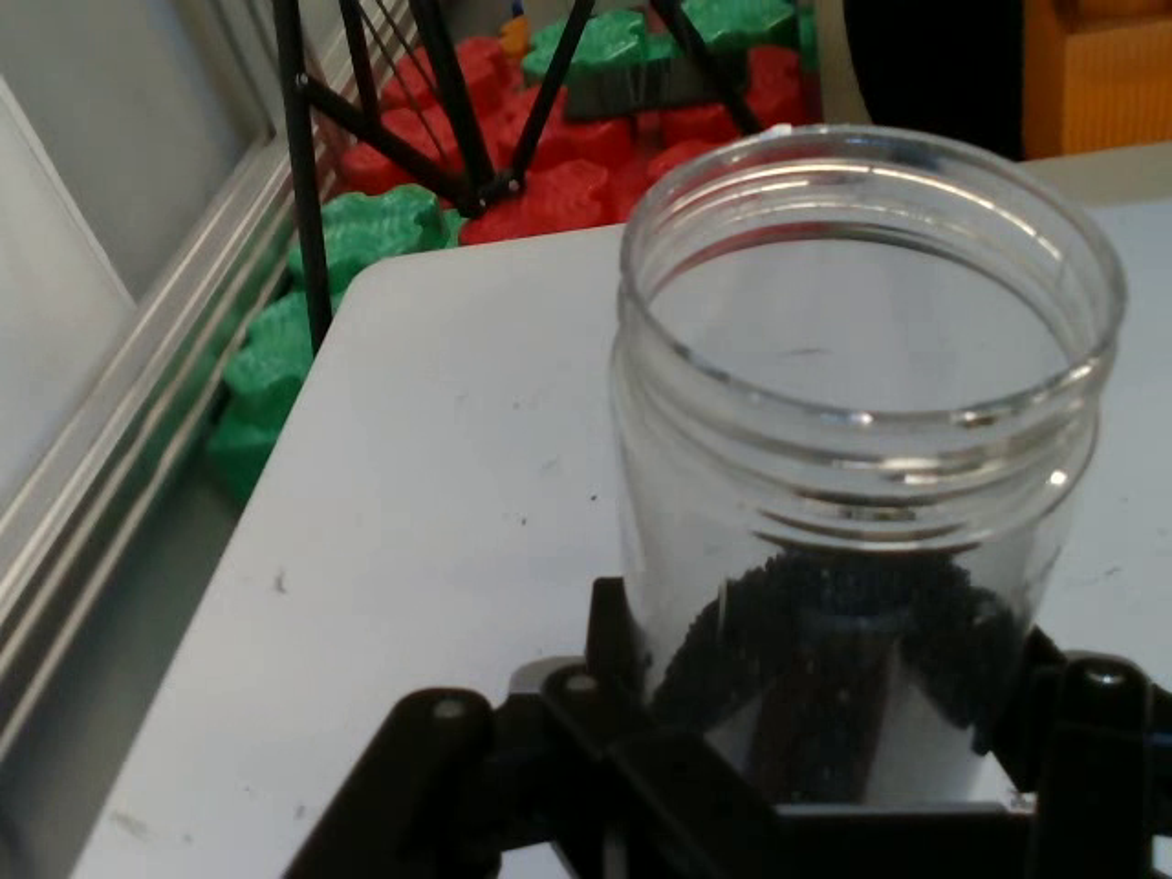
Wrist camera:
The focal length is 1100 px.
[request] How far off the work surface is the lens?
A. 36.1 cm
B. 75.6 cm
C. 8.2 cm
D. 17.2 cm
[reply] A
